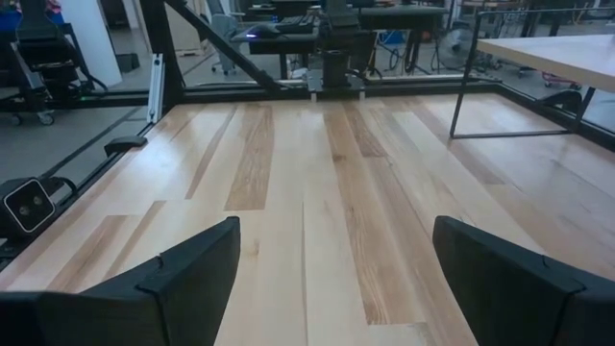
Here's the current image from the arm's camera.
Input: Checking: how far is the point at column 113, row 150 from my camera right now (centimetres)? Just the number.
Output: 49.6
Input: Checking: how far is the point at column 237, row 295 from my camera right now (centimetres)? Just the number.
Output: 25.2
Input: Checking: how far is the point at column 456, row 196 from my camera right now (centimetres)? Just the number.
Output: 36.1
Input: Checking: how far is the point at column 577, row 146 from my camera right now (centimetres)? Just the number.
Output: 46.3
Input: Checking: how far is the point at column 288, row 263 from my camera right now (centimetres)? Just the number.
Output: 28.0
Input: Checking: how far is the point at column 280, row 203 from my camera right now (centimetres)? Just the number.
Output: 36.0
